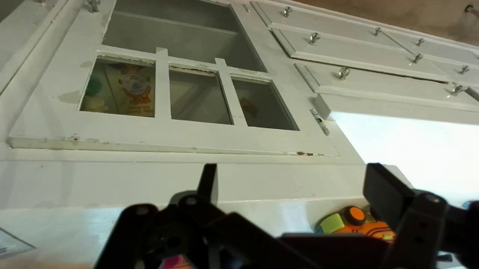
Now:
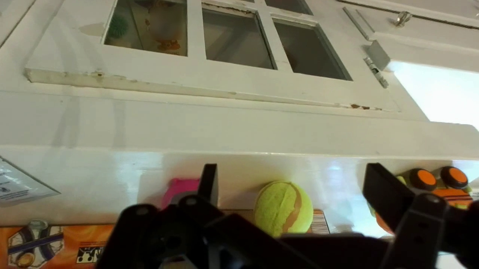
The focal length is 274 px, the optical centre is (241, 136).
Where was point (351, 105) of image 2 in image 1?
[297, 153]
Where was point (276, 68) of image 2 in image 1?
[233, 123]
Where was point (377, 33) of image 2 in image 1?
[322, 86]
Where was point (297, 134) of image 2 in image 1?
[247, 183]
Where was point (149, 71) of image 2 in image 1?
[119, 133]
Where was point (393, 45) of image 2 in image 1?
[333, 97]
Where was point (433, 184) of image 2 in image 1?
[362, 219]
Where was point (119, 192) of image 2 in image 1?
[91, 244]
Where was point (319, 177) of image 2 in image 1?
[268, 218]
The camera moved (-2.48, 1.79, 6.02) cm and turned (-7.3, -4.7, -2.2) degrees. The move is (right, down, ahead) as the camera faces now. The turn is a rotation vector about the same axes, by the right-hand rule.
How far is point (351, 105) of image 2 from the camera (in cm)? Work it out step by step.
In image 1: (297, 153)
Lens distortion: small
With the camera's turn undone = (297, 153) rotated by (7.3, 4.7, 2.2) degrees = (321, 121)
Disparity in x = 321 - 351 = -30 px
Pixels from centre = 321 - 241 = 80 px
Depth = (focal length × move right - pixels from centre × move ahead) / disparity = (274 × (-2.48) - 80 × 6.02) / (-30) = (-679.52 - 481.6) / (-30) = -1161.12 / (-30) = 38.7 cm
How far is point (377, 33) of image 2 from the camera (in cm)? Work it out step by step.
In image 1: (322, 86)
Lens distortion: small
With the camera's turn undone = (322, 86) rotated by (7.3, 4.7, 2.2) degrees = (353, 51)
Disparity in x = 353 - 377 = -24 px
Pixels from centre = 353 - 241 = 112 px
Depth = (focal length × move right - pixels from centre × move ahead) / disparity = (274 × (-2.48) - 112 × 6.02) / (-24) = (-679.52 - 674.24) / (-24) = -1353.76 / (-24) = 56.4 cm
